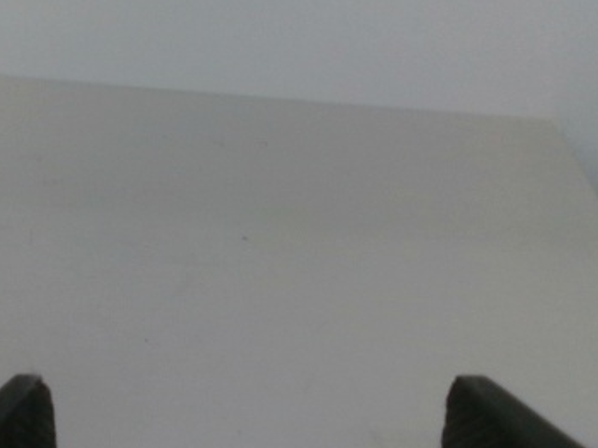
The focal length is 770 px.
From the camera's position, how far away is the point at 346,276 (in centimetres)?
43.9

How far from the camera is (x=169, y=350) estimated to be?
36.5cm

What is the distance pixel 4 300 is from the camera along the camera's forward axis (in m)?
0.378

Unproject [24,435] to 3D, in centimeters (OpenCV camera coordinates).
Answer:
(-3.5, 2.7, 9.7)

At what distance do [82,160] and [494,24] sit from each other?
13.07 inches

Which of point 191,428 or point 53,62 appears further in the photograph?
point 53,62

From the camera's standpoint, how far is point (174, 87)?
644 millimetres

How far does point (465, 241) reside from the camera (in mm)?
486

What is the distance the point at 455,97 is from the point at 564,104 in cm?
8.6

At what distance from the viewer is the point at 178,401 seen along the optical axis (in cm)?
33.8

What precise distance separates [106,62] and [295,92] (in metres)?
0.161

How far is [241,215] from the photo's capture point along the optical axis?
483 millimetres

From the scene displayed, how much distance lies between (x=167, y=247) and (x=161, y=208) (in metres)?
0.044

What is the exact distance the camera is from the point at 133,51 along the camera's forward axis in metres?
0.629

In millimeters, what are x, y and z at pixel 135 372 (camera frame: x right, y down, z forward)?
(-75, 68, 349)

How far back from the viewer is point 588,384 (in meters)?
0.386

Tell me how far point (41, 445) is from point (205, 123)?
0.499 meters

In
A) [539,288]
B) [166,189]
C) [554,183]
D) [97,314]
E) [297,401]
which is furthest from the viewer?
[554,183]

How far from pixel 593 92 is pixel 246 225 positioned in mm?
332

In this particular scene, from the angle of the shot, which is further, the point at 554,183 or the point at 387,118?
the point at 387,118

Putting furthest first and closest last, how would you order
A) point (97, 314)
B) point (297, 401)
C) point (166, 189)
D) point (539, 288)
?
point (166, 189)
point (539, 288)
point (97, 314)
point (297, 401)

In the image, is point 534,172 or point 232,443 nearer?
point 232,443

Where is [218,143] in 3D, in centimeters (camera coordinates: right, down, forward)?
(-5.9, -5.9, 56.5)
